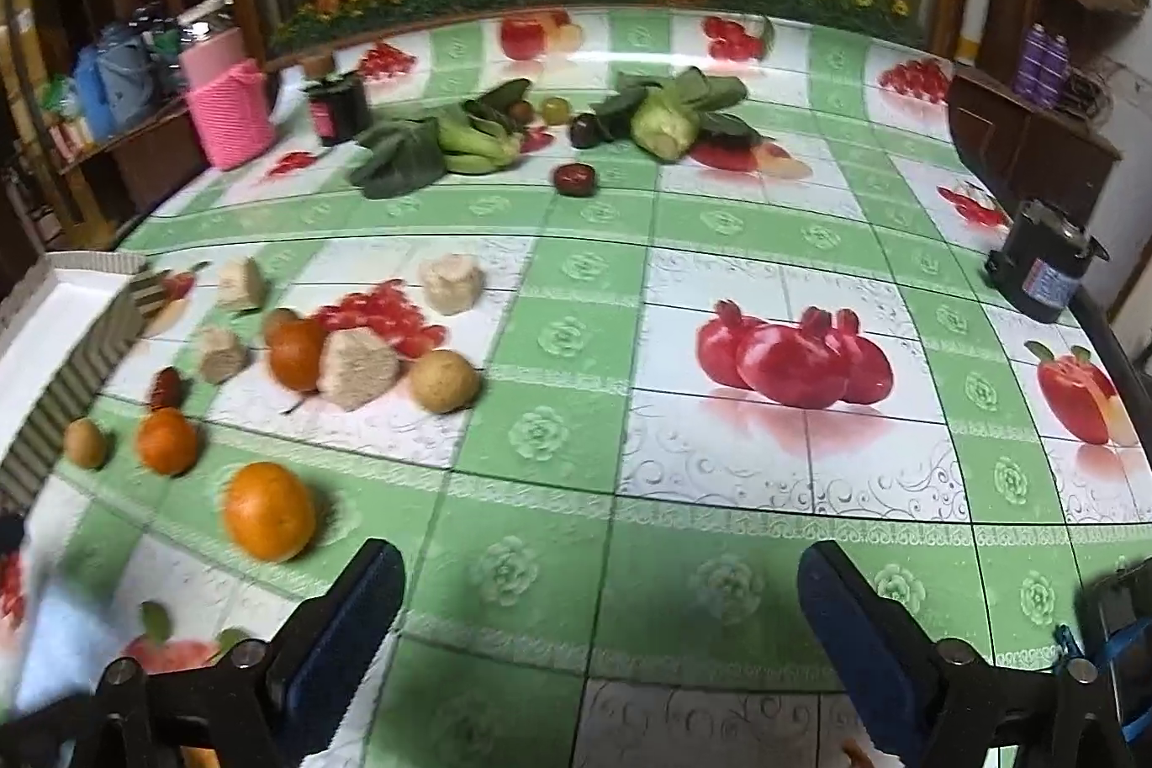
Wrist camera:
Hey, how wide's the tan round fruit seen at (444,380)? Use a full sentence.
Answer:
The tan round fruit seen at (444,380) measures 1.0 inches across.
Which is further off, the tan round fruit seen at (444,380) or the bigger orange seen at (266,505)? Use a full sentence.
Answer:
As for the tan round fruit seen at (444,380) and the bigger orange seen at (266,505), the farther away is the tan round fruit.
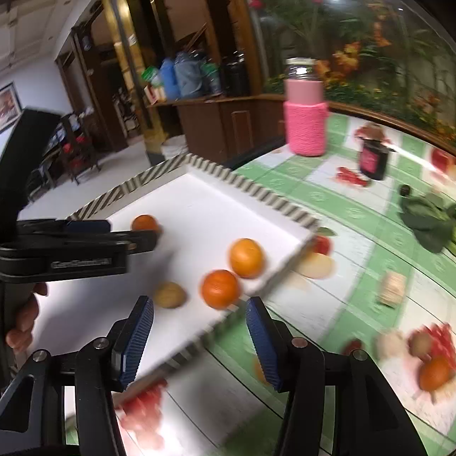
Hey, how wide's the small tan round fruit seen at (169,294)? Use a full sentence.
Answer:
The small tan round fruit seen at (169,294) measures 1.1 inches across.
